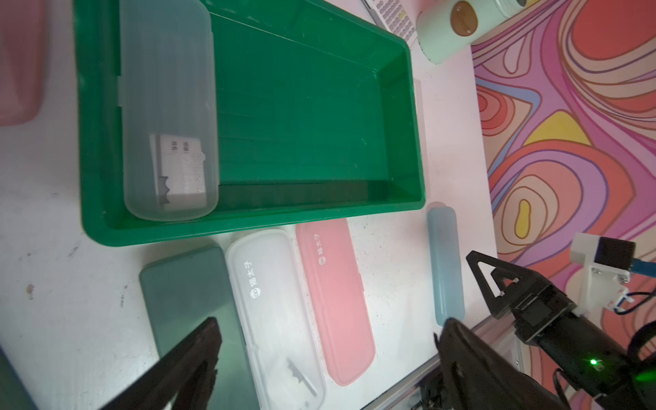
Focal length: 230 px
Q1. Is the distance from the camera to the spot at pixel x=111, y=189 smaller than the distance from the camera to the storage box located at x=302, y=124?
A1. Yes

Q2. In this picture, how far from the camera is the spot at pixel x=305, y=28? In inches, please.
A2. 11.8 inches

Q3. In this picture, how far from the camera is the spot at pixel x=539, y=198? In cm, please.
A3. 55.7 centimeters

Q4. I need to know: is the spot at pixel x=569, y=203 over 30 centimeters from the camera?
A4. Yes

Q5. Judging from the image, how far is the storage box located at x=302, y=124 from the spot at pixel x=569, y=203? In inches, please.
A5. 24.4 inches

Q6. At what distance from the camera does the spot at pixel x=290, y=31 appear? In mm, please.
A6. 299 millimeters

